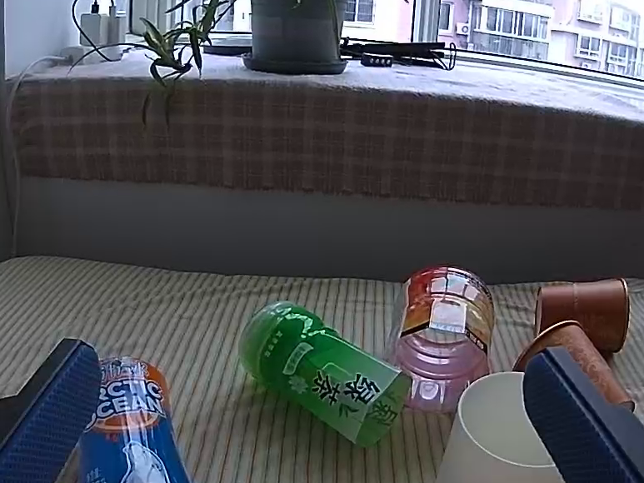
<question>What's the actual width across the green bottle at column 322, row 384 (inches)?</question>
<answer>2.2 inches.</answer>
<question>between the blue bottle at column 135, row 467 and the green bottle at column 322, row 384 which is further from camera</question>
<answer>The green bottle.</answer>
<question>I'm trying to figure out if the pink bottle at column 443, row 346 or the cream cup is closer to the camera. Which?</question>
<answer>The cream cup.</answer>
